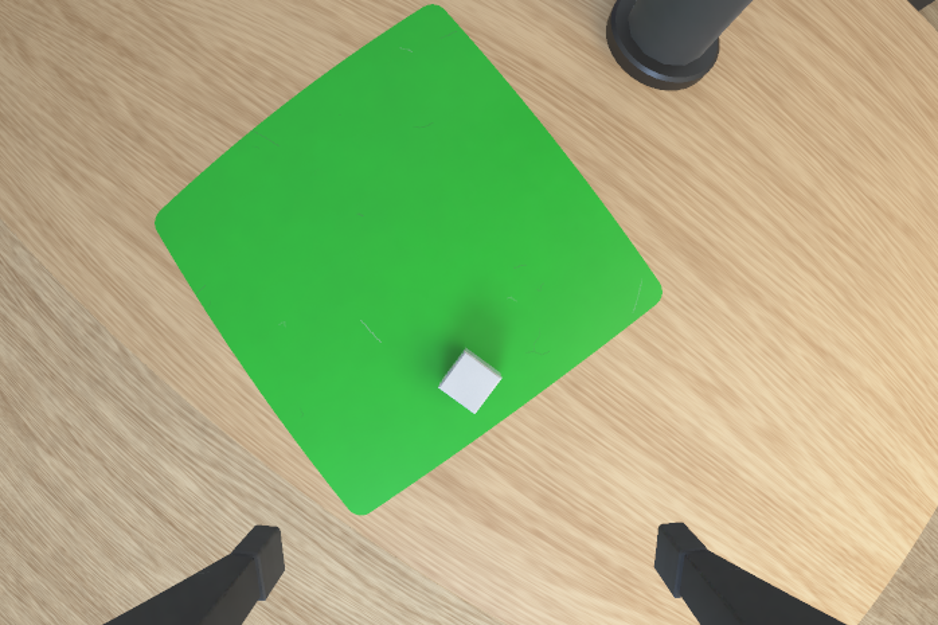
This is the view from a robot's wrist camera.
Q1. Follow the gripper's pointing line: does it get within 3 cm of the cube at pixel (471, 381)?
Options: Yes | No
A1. Yes

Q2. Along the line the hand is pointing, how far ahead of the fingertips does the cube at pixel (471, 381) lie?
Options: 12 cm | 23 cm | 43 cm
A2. 23 cm

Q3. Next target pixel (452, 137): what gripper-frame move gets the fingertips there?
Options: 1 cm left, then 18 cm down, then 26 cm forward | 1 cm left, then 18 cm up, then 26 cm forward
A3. 1 cm left, then 18 cm up, then 26 cm forward

